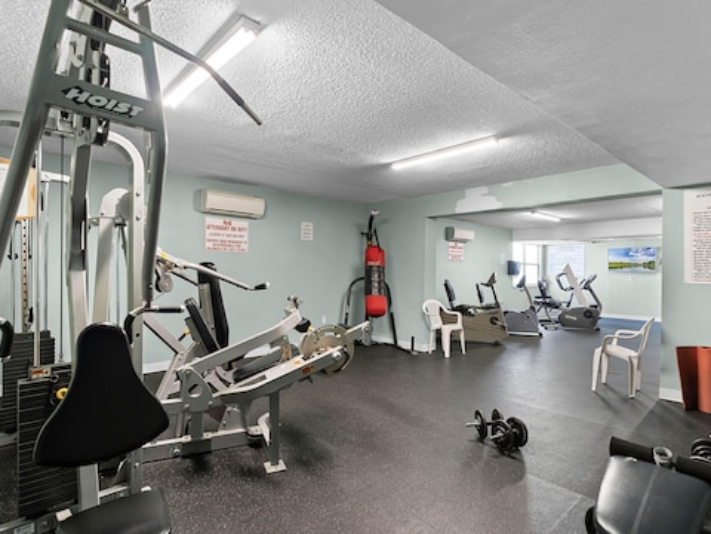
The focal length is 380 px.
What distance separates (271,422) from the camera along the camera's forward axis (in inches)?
92.5

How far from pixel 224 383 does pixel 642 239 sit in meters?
10.6

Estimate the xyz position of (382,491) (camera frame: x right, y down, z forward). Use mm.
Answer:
(156, 1228, 2050)

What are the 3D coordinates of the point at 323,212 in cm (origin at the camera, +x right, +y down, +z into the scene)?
(-49, -86, 601)

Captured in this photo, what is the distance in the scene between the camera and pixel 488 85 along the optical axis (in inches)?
90.2

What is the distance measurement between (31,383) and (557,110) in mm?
2811

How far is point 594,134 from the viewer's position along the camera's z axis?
7.19 ft

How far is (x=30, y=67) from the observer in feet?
7.40

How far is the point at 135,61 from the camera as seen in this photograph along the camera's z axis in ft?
7.06

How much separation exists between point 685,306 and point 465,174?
252 cm

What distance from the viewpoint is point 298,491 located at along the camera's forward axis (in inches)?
81.4

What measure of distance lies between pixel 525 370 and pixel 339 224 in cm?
348

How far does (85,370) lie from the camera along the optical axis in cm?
113

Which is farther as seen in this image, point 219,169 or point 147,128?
point 219,169

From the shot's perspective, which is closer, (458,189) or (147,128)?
(147,128)

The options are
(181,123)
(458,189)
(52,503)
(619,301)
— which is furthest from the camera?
(619,301)

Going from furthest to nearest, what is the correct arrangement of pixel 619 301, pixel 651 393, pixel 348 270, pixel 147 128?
pixel 619 301
pixel 348 270
pixel 651 393
pixel 147 128

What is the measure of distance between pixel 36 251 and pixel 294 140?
6.76ft

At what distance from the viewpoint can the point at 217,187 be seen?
4986 millimetres

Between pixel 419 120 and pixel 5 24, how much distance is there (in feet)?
7.80

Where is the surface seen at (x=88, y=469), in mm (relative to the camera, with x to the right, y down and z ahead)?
(-1028, 781, 1500)

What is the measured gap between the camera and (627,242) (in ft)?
31.7

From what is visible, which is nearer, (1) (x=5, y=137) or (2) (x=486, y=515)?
(2) (x=486, y=515)
